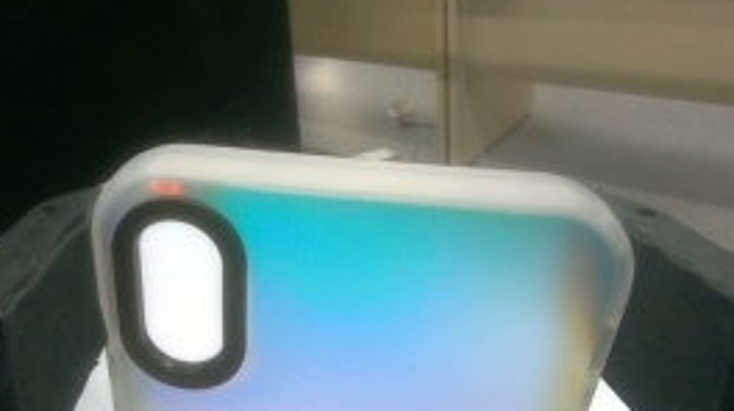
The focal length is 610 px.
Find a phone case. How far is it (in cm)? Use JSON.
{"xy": [376, 387], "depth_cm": 8.6}
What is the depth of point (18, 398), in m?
0.07
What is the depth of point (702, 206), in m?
1.55
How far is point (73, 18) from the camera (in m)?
1.31
